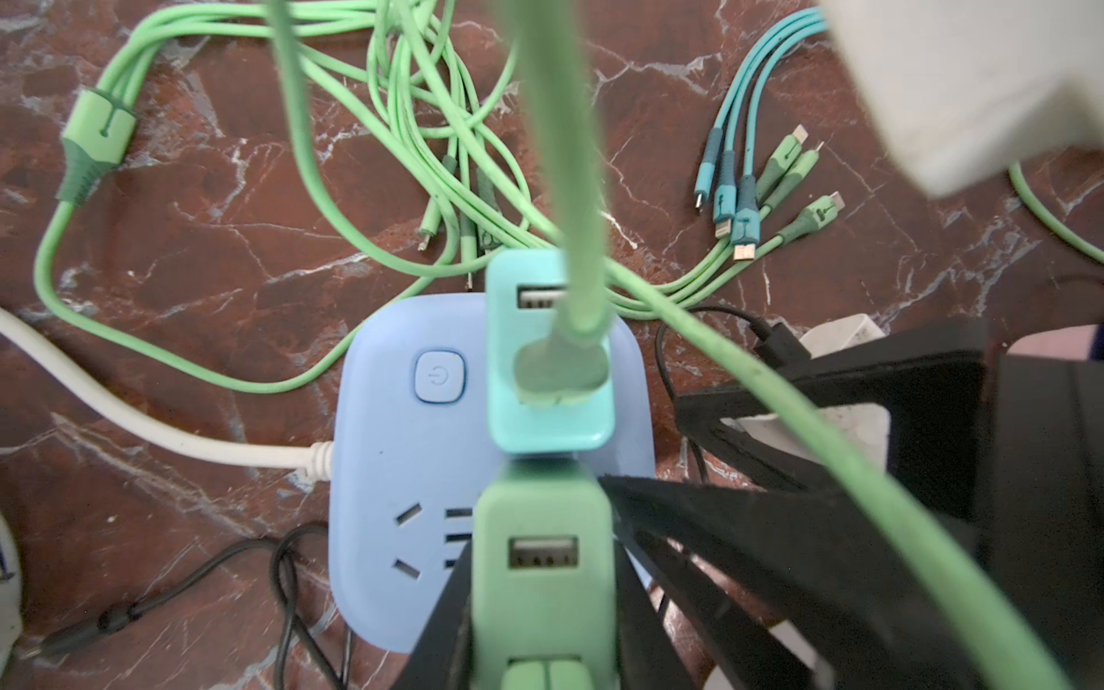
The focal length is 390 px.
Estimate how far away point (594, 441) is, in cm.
7.6
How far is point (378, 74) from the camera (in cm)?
16.6
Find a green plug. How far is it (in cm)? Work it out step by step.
Position in the image: (541, 538)
Edges: (471, 573), (614, 573)
Size in the image = 614 - 471 = 143 px
Real size ≈ 2.5 cm
Distance = focal length · real size / size in the image = 390 · 2.5 / 143 = 6.8 cm
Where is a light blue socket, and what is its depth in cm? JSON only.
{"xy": [406, 466], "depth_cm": 11.4}
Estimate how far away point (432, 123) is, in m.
0.17
